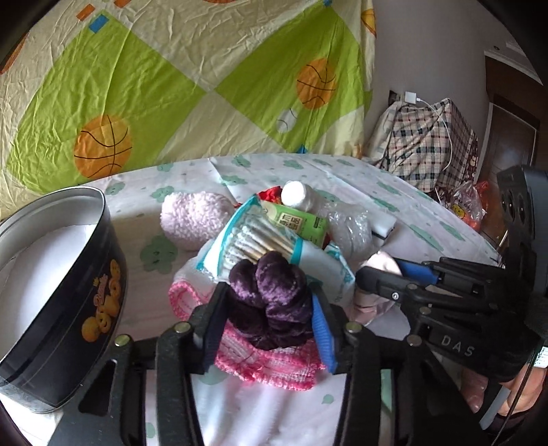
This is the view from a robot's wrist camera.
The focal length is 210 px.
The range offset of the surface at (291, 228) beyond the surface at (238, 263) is 0.07m.
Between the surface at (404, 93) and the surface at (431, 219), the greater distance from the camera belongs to the surface at (404, 93).
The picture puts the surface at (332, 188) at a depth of 0.38m.
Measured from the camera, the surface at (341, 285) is 0.13m away.
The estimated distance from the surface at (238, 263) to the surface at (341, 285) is 0.07m.
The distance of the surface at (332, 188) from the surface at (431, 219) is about 0.22m.
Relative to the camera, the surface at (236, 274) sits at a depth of 0.10m.
